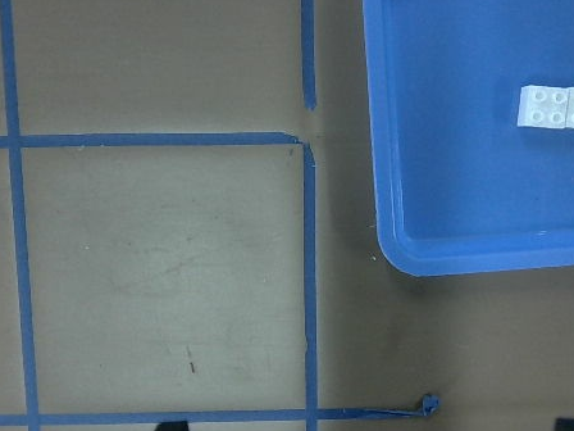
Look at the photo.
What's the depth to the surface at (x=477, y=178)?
Around 19.0in.

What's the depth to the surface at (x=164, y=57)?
Around 19.1in.

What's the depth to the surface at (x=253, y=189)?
Around 19.5in.

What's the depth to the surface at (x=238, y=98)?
Around 19.1in.

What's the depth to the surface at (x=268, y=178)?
Around 19.4in.

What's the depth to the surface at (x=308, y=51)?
Around 18.8in.

